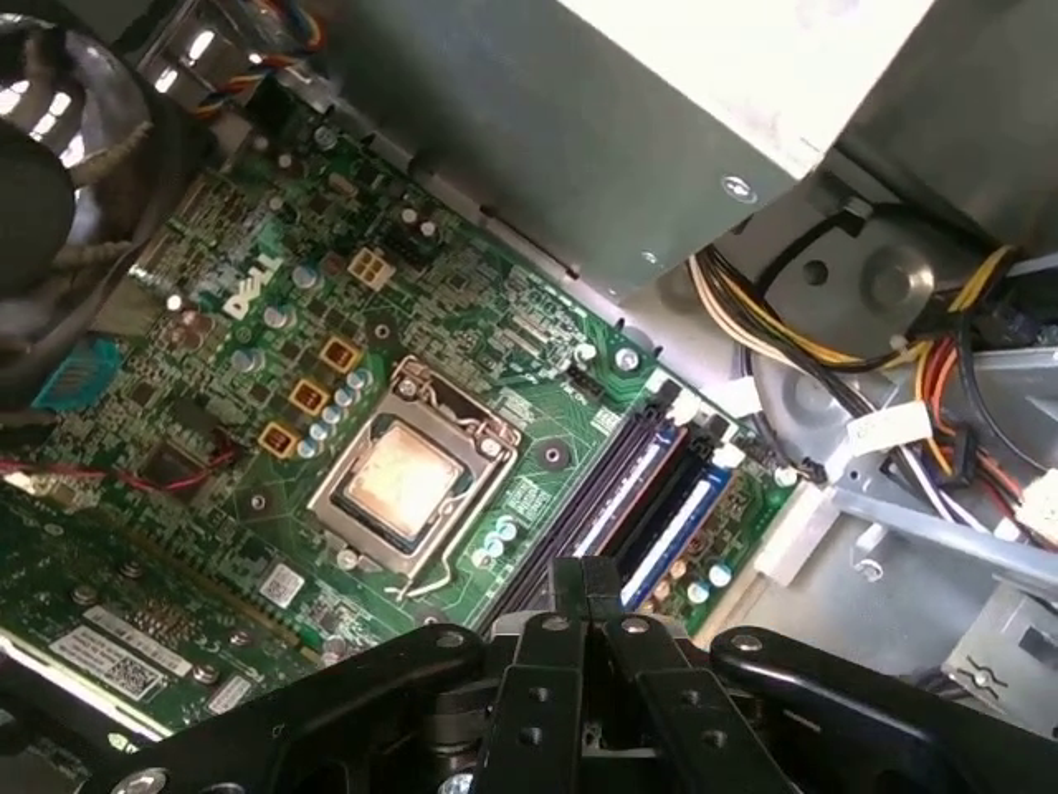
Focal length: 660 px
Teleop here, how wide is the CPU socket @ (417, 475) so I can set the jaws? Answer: 50 millimeters.
